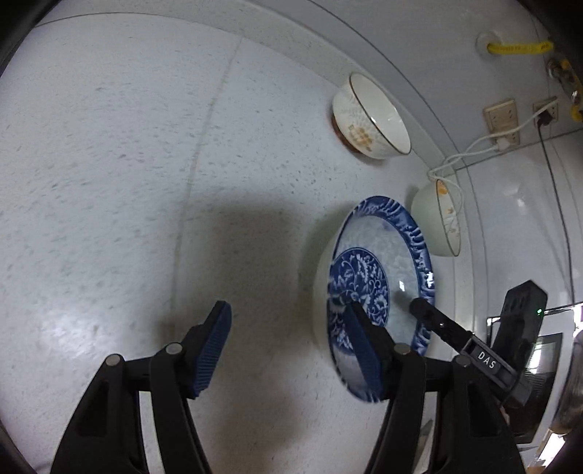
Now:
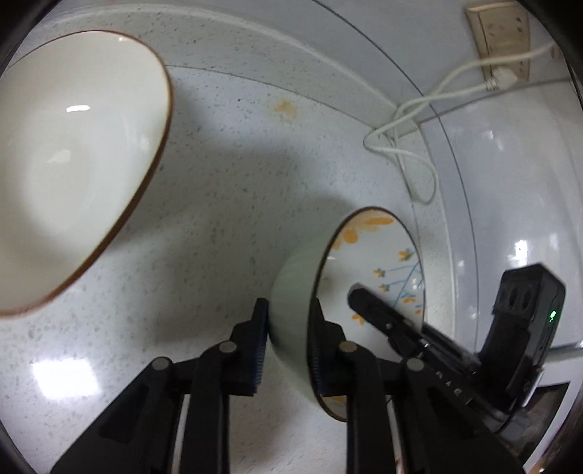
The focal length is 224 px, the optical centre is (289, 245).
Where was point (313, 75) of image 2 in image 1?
[413, 132]
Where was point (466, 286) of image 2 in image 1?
[479, 266]
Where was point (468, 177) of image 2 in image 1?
[479, 201]
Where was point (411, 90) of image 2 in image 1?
[453, 149]
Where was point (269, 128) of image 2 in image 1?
hidden
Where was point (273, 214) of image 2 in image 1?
[401, 185]
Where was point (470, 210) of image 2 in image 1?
[480, 220]
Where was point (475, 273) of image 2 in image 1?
[484, 257]
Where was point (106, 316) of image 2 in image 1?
[357, 184]
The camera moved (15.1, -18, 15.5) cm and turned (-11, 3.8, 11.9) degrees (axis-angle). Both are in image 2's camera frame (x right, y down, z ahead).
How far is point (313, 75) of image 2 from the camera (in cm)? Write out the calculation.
Match in image 1: (413, 132)
Lens distortion: too large to triangulate
Depth ≈ 17.4 cm
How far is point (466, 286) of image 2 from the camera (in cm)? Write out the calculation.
Match in image 1: (479, 266)
Lens distortion: too large to triangulate
Depth ≈ 25.5 cm
